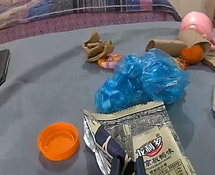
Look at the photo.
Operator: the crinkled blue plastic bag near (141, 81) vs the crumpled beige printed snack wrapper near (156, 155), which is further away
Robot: the crinkled blue plastic bag
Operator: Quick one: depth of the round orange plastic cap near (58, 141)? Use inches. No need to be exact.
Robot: approx. 7 in
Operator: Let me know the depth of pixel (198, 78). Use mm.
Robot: approx. 250 mm
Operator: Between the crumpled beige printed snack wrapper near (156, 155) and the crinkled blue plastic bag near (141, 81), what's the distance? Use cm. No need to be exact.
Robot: approx. 8 cm
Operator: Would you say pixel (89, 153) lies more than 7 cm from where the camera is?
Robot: yes
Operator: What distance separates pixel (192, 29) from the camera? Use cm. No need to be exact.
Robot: approx. 33 cm
